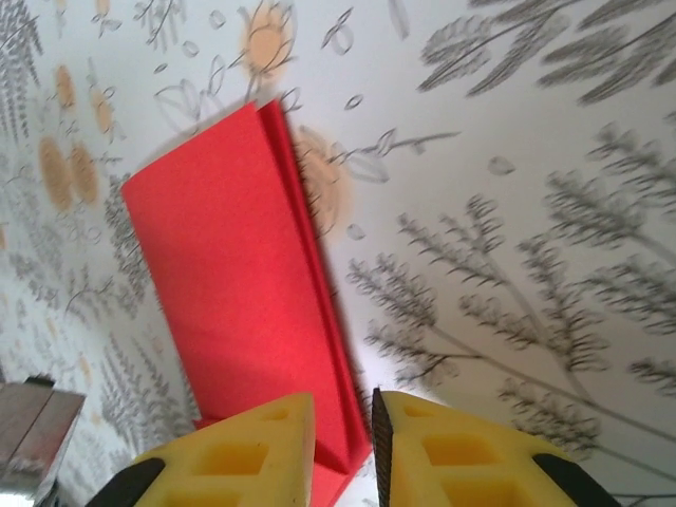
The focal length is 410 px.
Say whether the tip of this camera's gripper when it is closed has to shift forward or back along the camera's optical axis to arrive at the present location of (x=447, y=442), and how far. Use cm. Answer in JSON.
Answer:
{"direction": "back", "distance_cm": 2.3}

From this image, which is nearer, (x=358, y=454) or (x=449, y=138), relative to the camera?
(x=449, y=138)

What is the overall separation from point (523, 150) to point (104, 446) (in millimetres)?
339

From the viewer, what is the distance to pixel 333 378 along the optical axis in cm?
11.3

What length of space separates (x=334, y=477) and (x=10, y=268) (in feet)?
1.19

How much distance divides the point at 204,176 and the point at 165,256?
0.04 m

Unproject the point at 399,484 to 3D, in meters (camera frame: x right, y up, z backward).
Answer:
(0.009, -0.036, -0.064)

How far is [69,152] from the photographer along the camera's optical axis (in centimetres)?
20.4

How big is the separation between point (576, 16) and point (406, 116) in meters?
0.03

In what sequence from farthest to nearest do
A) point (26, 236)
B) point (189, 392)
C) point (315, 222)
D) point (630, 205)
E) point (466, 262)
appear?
point (26, 236) → point (189, 392) → point (315, 222) → point (466, 262) → point (630, 205)

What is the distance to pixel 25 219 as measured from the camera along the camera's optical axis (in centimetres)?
28.2

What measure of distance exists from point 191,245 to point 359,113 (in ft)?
0.26

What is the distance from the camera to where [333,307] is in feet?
0.37

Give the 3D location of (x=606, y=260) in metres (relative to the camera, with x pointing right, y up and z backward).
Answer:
(0.045, -0.001, -0.068)

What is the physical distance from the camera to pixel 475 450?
2.74 inches

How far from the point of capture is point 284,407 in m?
0.08

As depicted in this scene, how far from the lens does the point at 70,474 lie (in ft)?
1.30

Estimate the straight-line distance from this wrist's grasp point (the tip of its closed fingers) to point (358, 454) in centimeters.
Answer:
3.3

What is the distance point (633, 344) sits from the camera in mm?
69

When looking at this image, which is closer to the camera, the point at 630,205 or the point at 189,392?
the point at 630,205

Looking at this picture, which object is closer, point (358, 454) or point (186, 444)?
point (186, 444)

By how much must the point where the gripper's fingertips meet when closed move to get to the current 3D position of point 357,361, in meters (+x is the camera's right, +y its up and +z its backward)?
(0.003, 0.006, -0.018)

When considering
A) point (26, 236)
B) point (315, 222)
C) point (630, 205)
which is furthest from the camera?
point (26, 236)

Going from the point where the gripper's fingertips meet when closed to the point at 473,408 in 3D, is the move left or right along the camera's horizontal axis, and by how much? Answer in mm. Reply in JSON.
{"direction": "right", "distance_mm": 28}

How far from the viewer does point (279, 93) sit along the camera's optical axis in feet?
0.35

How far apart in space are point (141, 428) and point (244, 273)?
0.548ft

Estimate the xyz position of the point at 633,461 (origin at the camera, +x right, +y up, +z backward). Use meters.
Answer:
(0.053, -0.037, -0.073)
